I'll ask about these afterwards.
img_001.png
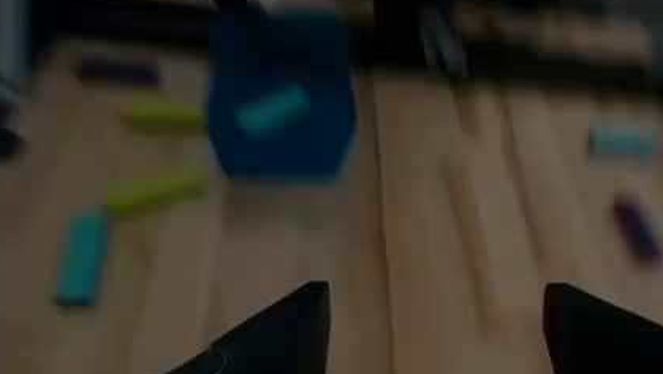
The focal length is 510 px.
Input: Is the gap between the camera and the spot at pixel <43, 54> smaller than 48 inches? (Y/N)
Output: Y
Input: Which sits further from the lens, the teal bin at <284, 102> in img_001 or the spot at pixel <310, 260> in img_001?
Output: The teal bin at <284, 102> in img_001
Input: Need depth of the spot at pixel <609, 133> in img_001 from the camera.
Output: 21.9 inches
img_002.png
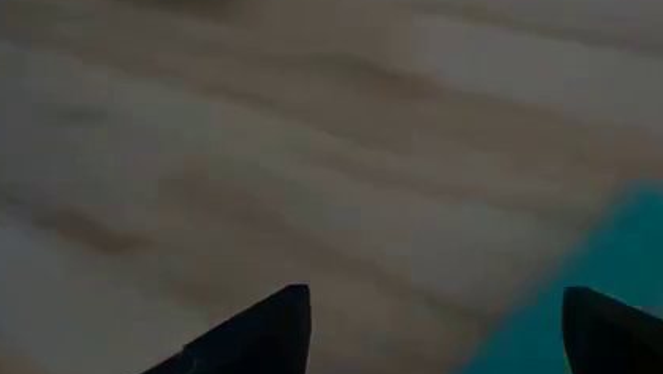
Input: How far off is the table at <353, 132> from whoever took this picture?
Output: 6.6 inches
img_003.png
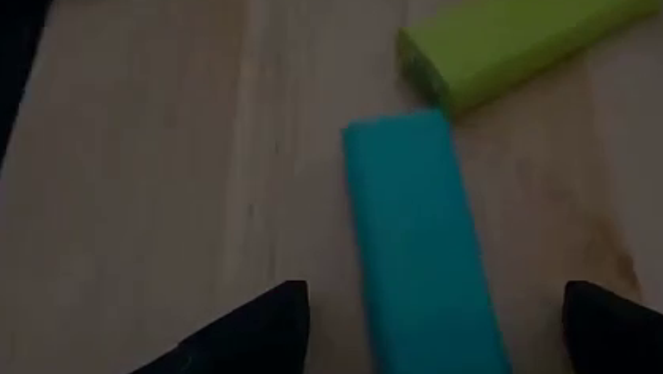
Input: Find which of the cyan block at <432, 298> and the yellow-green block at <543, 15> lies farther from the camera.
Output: The yellow-green block
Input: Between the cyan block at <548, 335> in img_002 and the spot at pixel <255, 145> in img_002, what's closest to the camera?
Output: The cyan block at <548, 335> in img_002
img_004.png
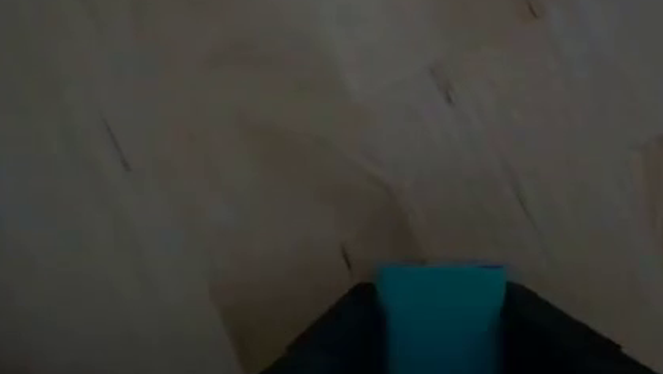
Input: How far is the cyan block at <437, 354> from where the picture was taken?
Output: 3.3 inches
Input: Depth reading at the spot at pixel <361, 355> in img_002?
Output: 5.9 inches
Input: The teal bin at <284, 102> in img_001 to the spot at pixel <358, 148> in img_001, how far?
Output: 3.4 inches
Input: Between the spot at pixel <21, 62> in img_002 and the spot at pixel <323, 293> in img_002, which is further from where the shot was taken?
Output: The spot at pixel <21, 62> in img_002
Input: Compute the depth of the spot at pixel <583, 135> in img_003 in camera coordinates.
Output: 4.8 inches
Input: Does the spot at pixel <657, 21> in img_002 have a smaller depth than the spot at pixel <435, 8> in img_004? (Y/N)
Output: N
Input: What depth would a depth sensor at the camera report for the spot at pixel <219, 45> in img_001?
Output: 19.4 inches
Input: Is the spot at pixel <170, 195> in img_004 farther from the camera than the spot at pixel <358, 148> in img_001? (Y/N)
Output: N
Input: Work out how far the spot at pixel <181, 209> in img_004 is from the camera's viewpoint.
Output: 3.8 inches
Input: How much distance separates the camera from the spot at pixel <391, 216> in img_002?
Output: 6.2 inches
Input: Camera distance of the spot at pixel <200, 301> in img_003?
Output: 4.5 inches
